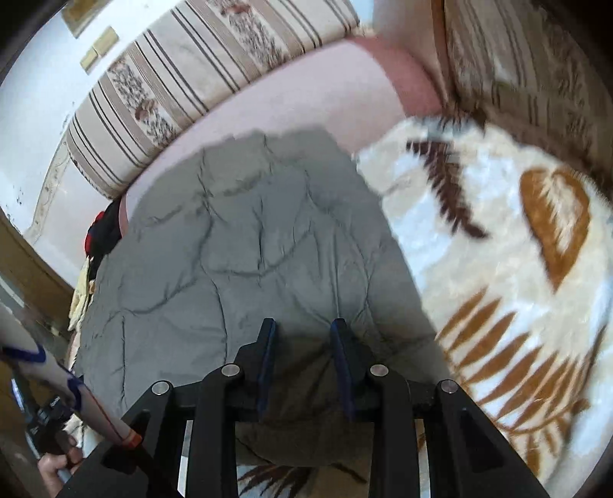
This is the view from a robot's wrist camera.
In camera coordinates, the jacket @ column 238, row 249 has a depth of 6.3 inches.
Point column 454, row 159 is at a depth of 8.7 inches.
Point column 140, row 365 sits 4.9 inches from the camera.
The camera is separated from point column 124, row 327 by 5.8 inches.
